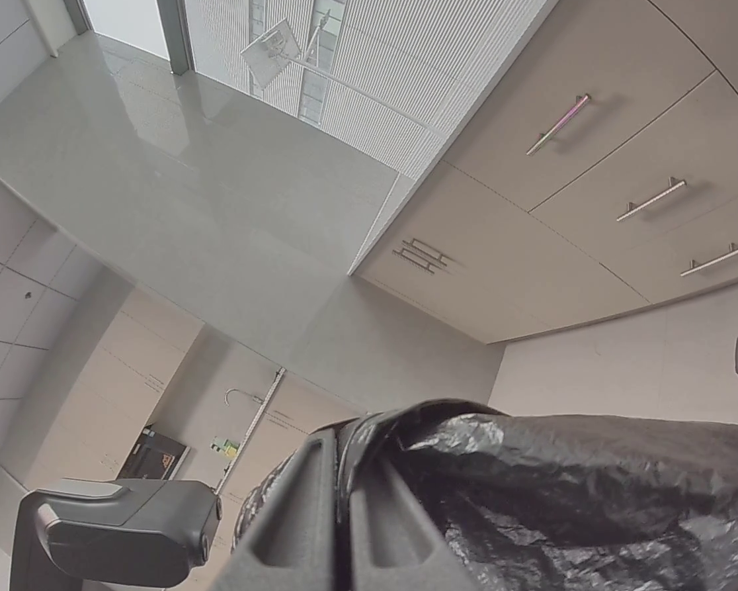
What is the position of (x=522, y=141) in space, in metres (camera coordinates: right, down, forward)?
(0.268, -0.256, 0.530)

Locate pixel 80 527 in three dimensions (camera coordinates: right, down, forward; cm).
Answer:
(-14.6, 12.9, 12.5)

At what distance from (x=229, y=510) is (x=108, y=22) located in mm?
3204

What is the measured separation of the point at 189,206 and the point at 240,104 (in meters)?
0.577

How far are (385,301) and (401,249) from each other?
0.374 meters

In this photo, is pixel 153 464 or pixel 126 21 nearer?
pixel 126 21

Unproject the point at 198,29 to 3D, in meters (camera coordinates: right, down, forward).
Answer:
(-0.734, -1.154, 1.117)

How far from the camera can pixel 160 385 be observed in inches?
92.25

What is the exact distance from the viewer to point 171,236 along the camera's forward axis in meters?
1.170

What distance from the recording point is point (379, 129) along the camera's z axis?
1.335 meters

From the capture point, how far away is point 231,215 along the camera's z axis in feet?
4.125

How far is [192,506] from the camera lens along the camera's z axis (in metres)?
0.187

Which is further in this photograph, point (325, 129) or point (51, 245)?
point (51, 245)

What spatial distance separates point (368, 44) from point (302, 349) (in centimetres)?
110.0

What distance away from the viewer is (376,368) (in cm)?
130.6

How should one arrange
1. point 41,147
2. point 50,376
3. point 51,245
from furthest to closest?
point 50,376
point 51,245
point 41,147

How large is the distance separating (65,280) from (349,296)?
2528 mm

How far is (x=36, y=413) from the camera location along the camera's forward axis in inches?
82.06

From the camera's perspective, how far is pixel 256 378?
273.1 cm

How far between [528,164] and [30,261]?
2.892 m

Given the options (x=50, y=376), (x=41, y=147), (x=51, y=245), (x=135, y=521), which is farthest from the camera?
(x=50, y=376)

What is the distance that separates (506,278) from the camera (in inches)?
37.27

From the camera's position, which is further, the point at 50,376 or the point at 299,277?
the point at 50,376
